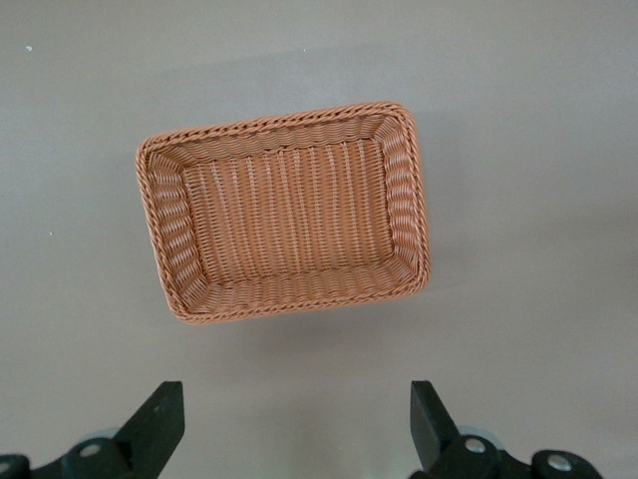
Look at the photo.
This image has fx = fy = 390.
Q1. Check whether the width of the brown basket is under 20 centimetres. (yes/no)
A1. no

Q2. Find the depth of the brown basket. (Unit: cm)
A2. ~53 centimetres

